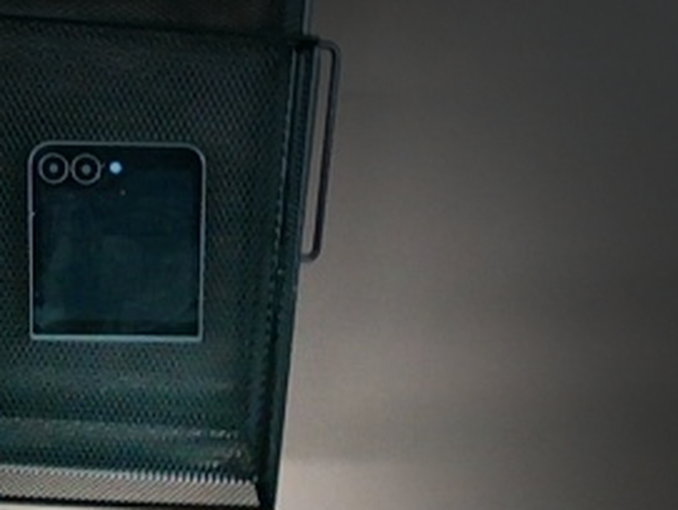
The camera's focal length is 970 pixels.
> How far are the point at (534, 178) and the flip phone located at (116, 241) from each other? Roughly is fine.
0.27m
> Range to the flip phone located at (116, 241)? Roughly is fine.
0.38m
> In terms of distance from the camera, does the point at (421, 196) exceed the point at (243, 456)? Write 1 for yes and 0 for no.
1
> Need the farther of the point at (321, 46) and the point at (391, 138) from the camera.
the point at (391, 138)
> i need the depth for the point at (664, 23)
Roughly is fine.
0.57m
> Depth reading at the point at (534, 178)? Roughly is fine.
0.57m
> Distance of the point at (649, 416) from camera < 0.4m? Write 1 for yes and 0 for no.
0
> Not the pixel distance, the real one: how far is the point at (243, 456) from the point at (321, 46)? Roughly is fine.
0.19m
